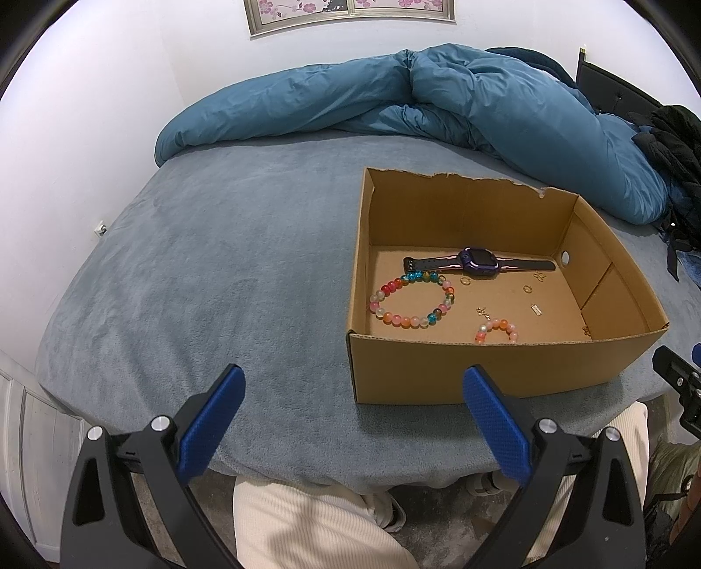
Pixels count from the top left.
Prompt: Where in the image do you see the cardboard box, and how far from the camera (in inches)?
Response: (438, 370), 6.2 in

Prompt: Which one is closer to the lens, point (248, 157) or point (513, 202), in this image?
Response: point (513, 202)

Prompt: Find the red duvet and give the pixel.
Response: no red duvet visible

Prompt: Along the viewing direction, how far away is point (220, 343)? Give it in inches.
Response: 10.4 in

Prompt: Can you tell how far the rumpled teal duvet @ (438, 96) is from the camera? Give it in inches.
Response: 18.8 in

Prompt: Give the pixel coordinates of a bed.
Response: (218, 272)

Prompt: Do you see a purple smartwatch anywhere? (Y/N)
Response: Y

